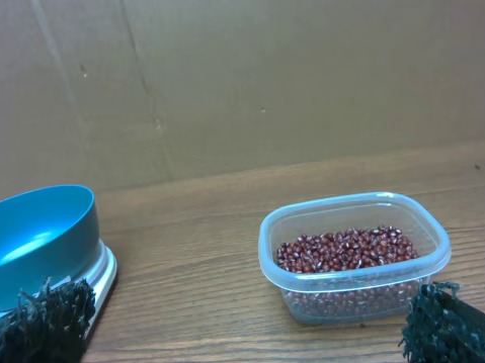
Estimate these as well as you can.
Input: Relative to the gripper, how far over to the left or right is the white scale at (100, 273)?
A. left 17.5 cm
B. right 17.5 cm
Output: A.
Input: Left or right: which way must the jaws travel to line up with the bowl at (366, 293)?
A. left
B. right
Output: B.
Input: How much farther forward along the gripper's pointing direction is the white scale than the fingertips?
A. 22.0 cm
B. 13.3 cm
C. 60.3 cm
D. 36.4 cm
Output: A.
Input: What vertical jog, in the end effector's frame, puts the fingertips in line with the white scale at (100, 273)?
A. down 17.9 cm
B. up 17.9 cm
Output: A.
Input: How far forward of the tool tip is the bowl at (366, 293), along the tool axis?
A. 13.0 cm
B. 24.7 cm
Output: A.
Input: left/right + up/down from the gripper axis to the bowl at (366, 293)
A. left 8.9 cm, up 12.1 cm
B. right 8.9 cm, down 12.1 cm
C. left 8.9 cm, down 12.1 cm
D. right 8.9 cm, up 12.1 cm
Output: B.
